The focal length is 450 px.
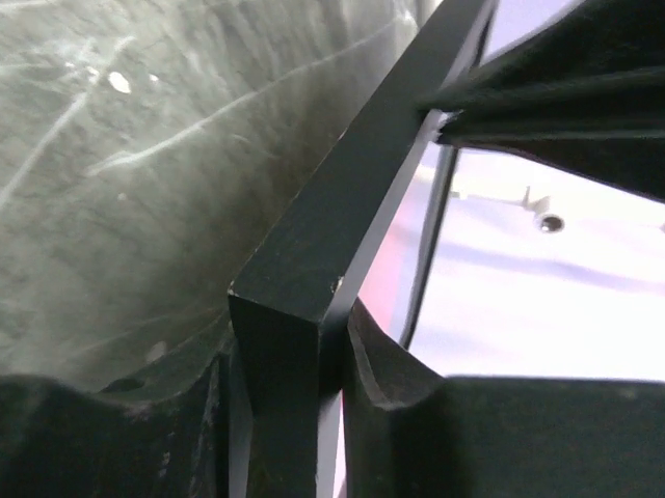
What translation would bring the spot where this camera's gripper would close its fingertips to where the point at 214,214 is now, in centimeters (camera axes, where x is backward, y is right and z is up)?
(-5.5, -4.3, 3.4)

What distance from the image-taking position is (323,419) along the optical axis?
0.109 m

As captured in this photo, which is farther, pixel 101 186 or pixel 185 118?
pixel 185 118

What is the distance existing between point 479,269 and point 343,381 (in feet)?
2.219

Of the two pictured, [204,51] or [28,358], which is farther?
[204,51]

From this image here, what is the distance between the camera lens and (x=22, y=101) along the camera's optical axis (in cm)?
12.0

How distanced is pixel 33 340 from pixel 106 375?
0.035 metres

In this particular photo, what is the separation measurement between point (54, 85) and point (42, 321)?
7.1 cm

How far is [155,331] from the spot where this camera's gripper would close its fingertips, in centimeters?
7.2

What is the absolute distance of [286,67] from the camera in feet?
0.779

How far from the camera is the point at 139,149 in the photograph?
159 millimetres

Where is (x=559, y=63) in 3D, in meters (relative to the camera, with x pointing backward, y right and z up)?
(-0.100, 0.050, 0.041)

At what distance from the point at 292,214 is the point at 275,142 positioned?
0.142 m

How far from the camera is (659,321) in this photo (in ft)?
2.015

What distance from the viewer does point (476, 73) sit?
0.123 metres

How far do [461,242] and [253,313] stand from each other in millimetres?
693

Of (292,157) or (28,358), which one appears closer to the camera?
(28,358)

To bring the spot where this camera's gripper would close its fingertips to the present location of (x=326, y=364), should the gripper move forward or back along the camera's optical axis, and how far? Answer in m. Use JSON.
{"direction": "back", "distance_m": 0.050}

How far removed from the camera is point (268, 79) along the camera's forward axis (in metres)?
0.225

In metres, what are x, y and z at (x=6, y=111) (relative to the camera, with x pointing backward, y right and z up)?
(-0.116, -0.087, 0.037)

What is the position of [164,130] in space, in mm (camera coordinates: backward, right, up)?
(-168, -64, 45)

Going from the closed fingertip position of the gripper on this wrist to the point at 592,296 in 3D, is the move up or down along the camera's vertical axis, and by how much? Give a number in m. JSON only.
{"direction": "down", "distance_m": 0.049}

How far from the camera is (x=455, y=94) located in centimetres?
12.9

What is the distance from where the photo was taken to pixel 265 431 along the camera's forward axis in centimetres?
11.3

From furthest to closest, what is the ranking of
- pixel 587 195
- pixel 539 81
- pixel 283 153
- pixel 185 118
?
pixel 587 195 → pixel 283 153 → pixel 185 118 → pixel 539 81

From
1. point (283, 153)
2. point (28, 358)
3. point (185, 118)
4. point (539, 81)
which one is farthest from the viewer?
point (283, 153)

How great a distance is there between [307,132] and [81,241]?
0.521 ft
